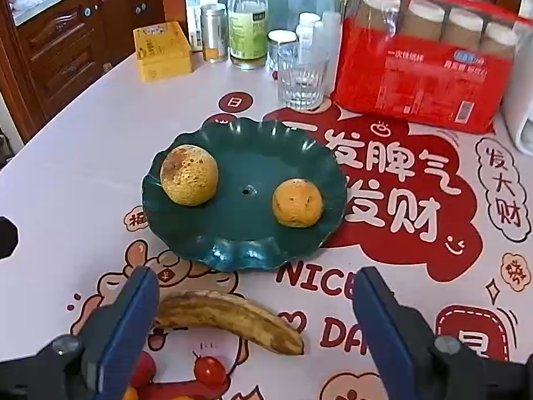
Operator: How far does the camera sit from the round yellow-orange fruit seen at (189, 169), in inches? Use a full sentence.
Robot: The picture puts the round yellow-orange fruit seen at (189, 169) at a depth of 15.4 in.
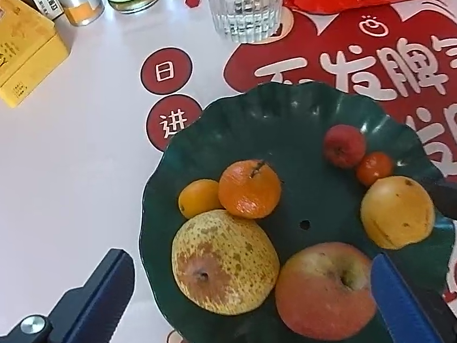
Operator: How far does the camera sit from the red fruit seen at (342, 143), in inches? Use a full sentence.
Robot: The picture puts the red fruit seen at (342, 143) at a depth of 10.4 in.
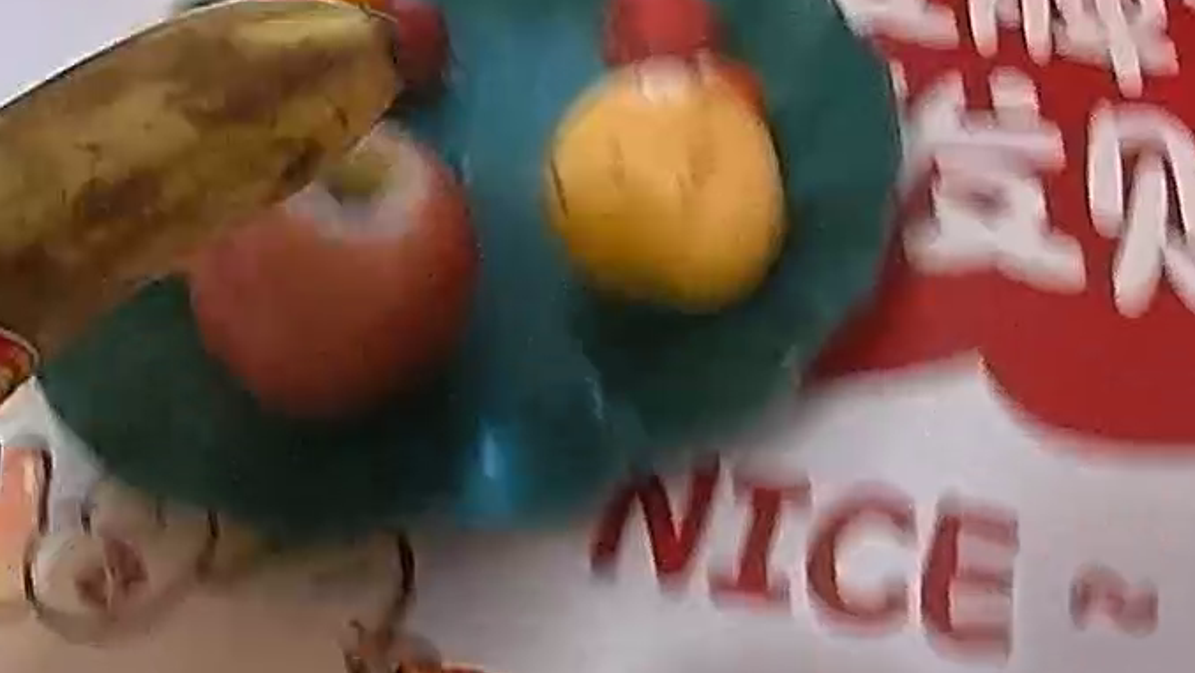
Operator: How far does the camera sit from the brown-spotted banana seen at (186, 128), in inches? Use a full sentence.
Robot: The picture puts the brown-spotted banana seen at (186, 128) at a depth of 5.1 in.
